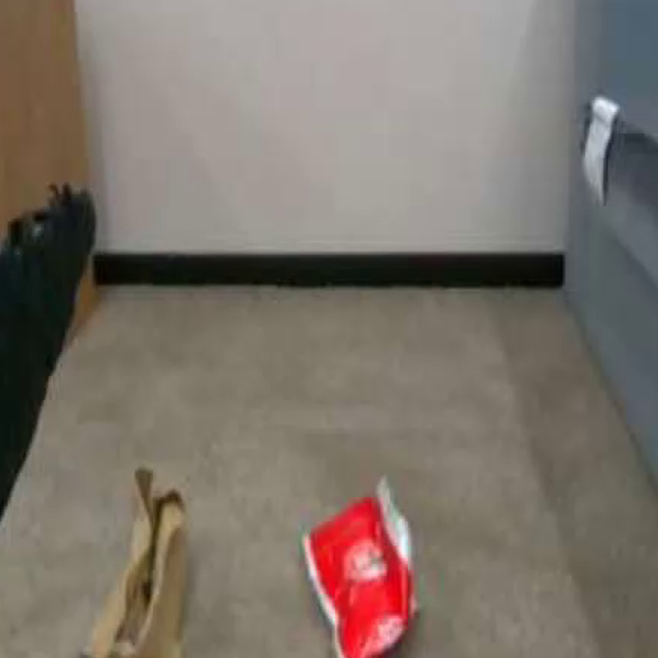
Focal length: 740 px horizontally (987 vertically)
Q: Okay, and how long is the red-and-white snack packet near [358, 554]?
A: 5.3 in
